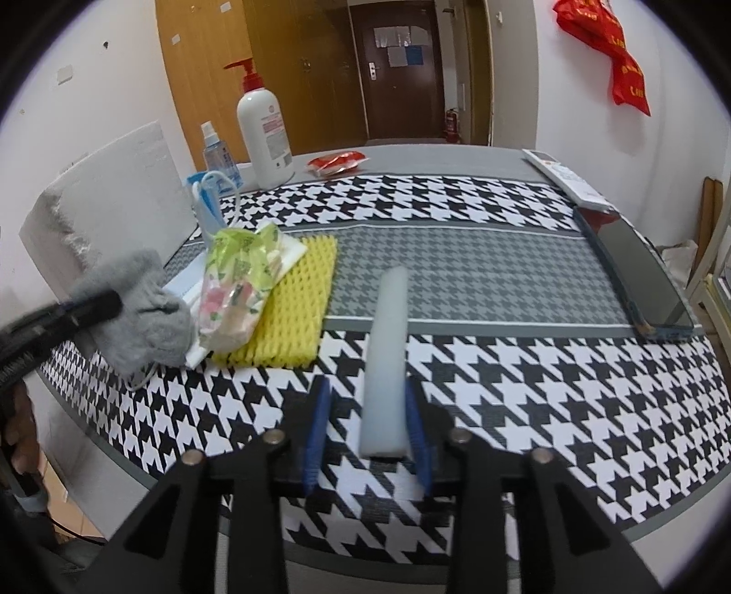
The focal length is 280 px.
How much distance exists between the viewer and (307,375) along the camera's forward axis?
0.144 metres

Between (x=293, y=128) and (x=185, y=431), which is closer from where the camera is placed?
(x=185, y=431)

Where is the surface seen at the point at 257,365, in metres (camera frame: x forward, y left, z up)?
(0.152, 0.063, -0.032)

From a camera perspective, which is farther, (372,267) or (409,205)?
(409,205)

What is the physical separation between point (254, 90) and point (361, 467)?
1.335 feet

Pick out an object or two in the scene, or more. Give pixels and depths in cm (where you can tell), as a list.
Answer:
- dark phone-like slab (640, 273)
- red packet (337, 162): 32.4 cm
- white foam stick (385, 361): 13.1 cm
- remote (567, 176): 25.3 cm
- green tissue pack (238, 283): 14.1 cm
- yellow foam net (291, 302)

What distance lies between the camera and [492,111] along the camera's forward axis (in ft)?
4.616

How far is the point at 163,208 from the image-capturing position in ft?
0.795

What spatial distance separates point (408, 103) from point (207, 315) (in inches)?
151.59

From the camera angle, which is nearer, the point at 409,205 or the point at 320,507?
the point at 320,507

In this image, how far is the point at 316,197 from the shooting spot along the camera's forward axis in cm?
30.2

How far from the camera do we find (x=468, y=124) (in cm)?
225.6

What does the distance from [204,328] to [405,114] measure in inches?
152.29

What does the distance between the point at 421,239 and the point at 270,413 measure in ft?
0.547

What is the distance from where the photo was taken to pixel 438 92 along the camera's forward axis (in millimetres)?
2647

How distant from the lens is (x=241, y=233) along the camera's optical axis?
0.154 metres

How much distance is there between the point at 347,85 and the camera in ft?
7.462

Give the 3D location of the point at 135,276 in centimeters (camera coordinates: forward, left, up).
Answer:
(13.9, 15.5, 2.3)
